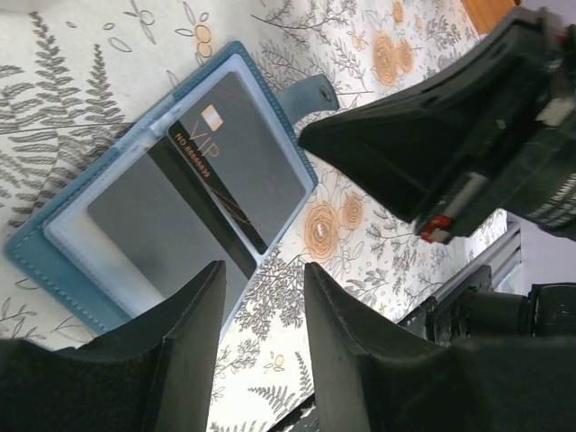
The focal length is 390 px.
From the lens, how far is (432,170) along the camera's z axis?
0.194m

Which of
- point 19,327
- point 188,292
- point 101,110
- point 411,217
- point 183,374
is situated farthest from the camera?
point 411,217

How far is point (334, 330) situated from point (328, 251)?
19.7 centimetres

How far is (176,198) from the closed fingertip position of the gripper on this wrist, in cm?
5.5

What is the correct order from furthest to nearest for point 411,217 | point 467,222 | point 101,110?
1. point 411,217
2. point 467,222
3. point 101,110

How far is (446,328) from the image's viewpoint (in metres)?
0.427

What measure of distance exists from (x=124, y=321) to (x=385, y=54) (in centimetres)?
30.3

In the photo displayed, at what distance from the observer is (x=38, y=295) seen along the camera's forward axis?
141mm

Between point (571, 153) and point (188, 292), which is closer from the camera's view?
point (188, 292)

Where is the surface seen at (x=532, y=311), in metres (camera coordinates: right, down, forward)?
(0.258, 0.101, 0.415)

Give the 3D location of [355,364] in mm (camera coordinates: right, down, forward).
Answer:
(11, 24, 62)

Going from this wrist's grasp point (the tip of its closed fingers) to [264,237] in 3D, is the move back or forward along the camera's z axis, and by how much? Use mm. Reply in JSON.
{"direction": "forward", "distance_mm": 65}

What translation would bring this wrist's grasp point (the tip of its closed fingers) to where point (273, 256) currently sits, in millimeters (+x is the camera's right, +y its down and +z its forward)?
(-1, 5, 88)

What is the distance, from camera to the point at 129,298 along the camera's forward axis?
155 millimetres

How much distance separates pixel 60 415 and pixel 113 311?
126mm

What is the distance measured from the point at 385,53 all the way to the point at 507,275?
1.530 feet

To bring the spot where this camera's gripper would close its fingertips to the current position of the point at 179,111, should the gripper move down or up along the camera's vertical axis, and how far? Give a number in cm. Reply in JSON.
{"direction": "up", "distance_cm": 6.9}

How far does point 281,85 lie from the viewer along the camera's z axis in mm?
242

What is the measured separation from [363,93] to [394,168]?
0.432ft

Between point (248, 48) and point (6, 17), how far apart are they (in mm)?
120

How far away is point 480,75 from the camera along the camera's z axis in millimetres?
158

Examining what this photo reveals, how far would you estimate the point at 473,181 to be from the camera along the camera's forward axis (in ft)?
0.571

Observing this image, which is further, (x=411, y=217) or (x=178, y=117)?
(x=411, y=217)

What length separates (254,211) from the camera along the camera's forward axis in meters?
0.208

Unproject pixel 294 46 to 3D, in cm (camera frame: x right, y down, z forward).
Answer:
(0.4, -11.0, 25.2)

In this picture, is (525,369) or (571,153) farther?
(571,153)

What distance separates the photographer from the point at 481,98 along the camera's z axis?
16.5cm
